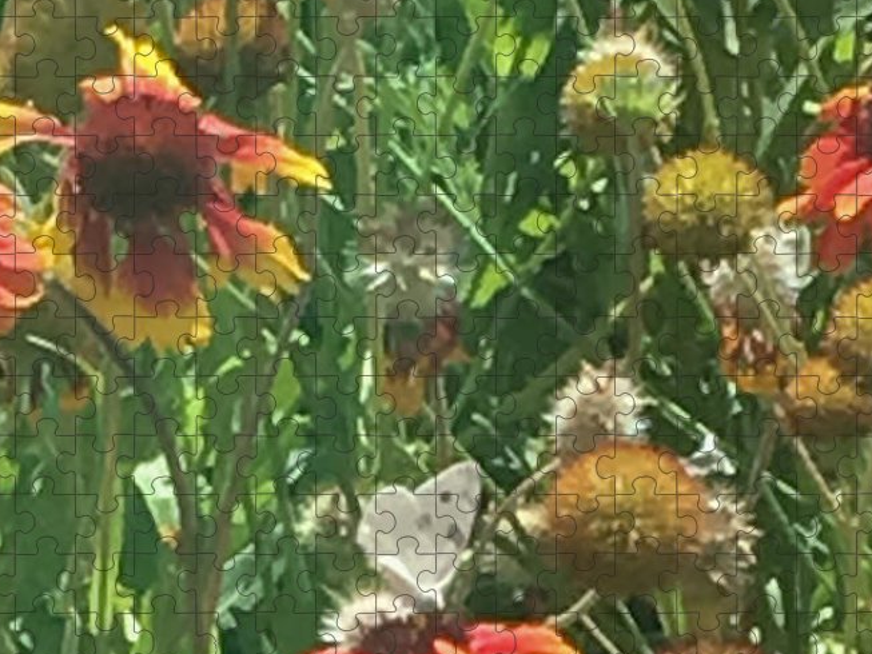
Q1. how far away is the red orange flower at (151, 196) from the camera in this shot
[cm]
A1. Its depth is about 55.5 cm.

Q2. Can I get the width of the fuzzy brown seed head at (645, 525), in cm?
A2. Something like 3.3 cm.

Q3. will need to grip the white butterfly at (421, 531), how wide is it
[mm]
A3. Around 22 mm across.

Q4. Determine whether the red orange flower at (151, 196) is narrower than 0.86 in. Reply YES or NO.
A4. NO

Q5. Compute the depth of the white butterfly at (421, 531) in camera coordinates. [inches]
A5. Roughly 20.2 in.

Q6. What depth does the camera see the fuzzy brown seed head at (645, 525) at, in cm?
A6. Close to 51.8 cm.

